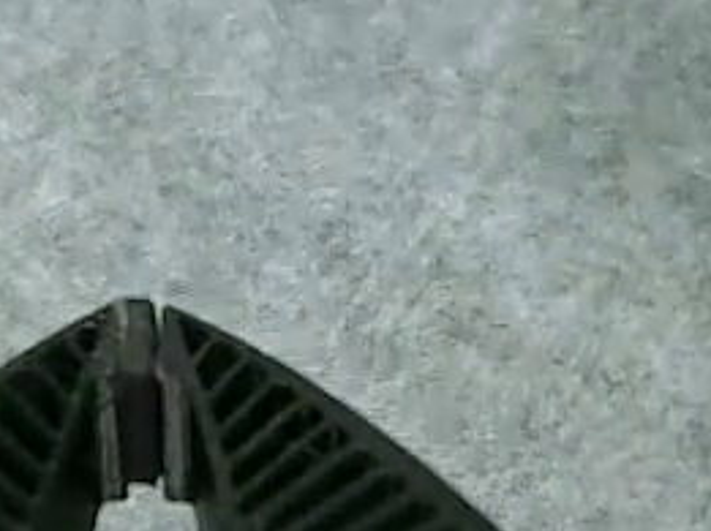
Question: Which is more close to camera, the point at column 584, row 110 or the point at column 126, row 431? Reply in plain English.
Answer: Between the point at column 126, row 431 and the point at column 584, row 110, the nearer to the camera turns out to be the point at column 126, row 431.

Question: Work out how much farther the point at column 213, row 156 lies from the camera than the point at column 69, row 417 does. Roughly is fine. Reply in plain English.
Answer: The point at column 213, row 156 sits deeper in the scene than the point at column 69, row 417, by 13 centimetres.

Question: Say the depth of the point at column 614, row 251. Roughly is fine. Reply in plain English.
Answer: As far as I can tell, the point at column 614, row 251 is 26 centimetres from the camera.

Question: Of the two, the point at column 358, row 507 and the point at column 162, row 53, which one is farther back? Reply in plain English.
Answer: Looking at the point at column 358, row 507 and the point at column 162, row 53, the one further back is the point at column 162, row 53.

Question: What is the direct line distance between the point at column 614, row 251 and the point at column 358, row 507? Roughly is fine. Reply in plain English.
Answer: The distance separating the point at column 614, row 251 and the point at column 358, row 507 is roughly 17 centimetres.

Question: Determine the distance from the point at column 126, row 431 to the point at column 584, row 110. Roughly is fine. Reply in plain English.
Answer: The straight-line distance between the point at column 126, row 431 and the point at column 584, row 110 is 15 centimetres.

